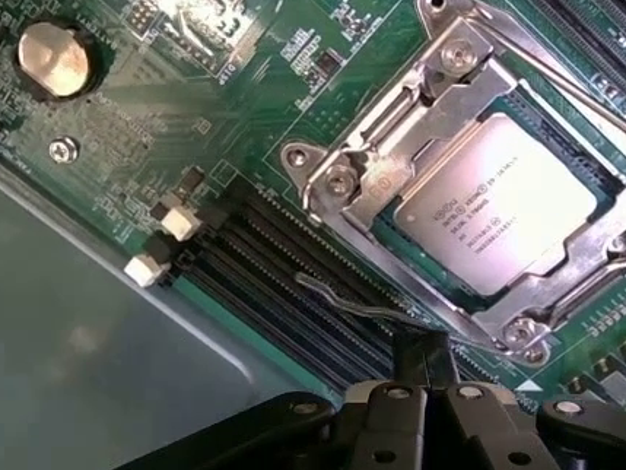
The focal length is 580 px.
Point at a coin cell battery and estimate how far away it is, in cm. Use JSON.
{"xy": [57, 56], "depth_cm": 15.3}
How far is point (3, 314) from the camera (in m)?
0.183
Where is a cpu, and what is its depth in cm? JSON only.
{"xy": [495, 218], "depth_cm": 15.5}
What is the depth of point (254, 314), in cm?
17.9
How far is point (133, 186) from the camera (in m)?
0.172
